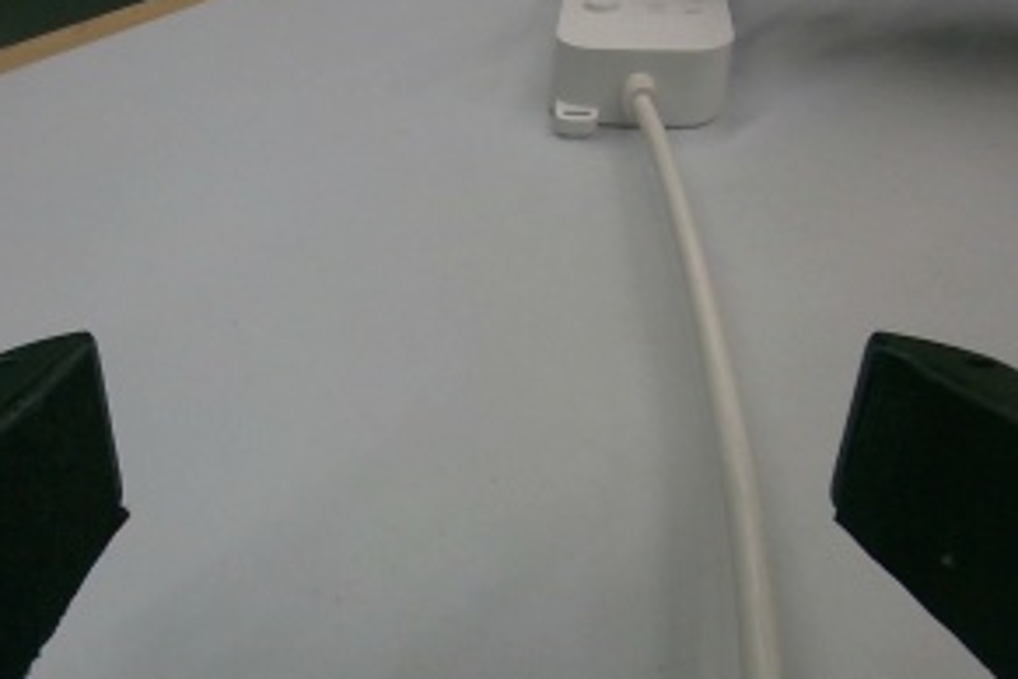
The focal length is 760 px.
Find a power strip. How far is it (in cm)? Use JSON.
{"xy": [645, 36], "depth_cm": 29.4}
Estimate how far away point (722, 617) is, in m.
0.160
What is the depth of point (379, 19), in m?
0.415
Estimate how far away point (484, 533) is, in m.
0.180
